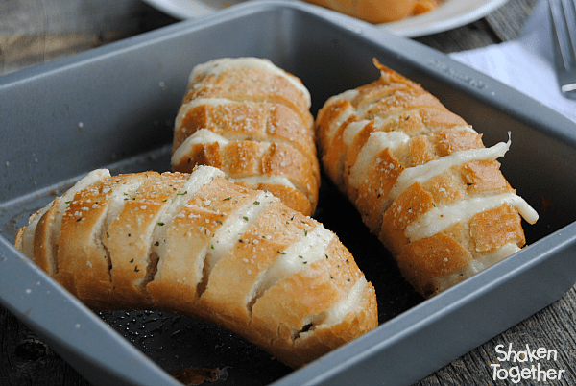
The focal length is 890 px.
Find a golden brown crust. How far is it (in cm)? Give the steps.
Position in the image: (204, 258)
Endpoints: (32, 218), (374, 304)
Size in the image = sqrt((374 - 32)^2 + (304 - 218)^2) = 353 px
True size ≈ 13.2 cm
Distance from the camera = focal length * true size / size in the image = 890 * 13.2 / 353 = 33.3 cm
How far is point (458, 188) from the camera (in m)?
0.361
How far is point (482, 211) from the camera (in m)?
0.356
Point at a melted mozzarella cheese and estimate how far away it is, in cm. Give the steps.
Position in the image: (464, 214)
Endpoints: (406, 227), (524, 201)
Size in the image = sqrt((524 - 406)^2 + (227 - 201)^2) = 121 px
True size ≈ 4.9 cm
Distance from the camera = focal length * true size / size in the image = 890 * 4.9 / 121 = 36.0 cm
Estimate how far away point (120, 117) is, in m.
0.458
